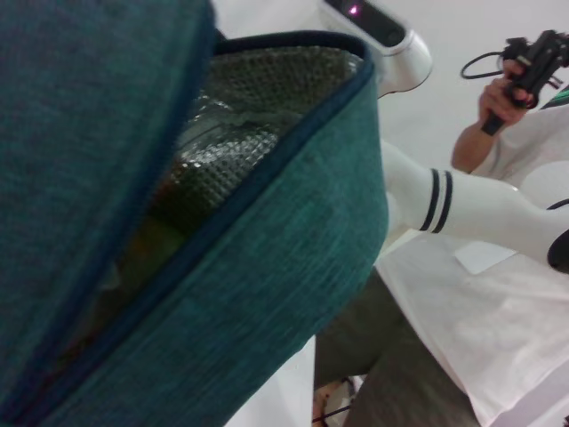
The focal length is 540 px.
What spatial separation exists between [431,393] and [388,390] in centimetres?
7.6

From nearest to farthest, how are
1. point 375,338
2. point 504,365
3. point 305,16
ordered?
1. point 504,365
2. point 375,338
3. point 305,16

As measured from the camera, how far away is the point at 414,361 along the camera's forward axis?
95.0 centimetres

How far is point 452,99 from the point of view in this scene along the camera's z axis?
1.622m

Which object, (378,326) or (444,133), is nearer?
(378,326)

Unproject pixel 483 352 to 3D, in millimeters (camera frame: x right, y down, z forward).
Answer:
(333, 223, 890)

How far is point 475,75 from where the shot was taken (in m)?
1.551

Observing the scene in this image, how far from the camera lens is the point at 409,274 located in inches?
40.77

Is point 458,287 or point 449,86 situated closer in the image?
point 458,287

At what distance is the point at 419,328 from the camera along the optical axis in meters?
0.972

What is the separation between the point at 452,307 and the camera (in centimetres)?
95.6

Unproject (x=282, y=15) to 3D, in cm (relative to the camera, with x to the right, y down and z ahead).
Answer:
(0.9, -52.3, 141.8)

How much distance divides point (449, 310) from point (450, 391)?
0.141 metres

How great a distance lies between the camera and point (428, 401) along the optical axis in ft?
2.906

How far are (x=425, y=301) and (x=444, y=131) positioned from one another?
2.692 ft

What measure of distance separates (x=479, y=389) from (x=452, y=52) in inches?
41.09

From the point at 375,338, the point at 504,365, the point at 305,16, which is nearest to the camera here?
the point at 504,365

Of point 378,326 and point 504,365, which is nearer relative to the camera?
point 504,365

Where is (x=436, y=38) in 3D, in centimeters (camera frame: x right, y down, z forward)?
(45.0, -50.9, 156.3)

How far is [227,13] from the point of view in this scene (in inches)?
44.89

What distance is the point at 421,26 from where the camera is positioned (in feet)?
5.109

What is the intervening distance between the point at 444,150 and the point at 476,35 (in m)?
0.342

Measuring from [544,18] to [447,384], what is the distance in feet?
3.783
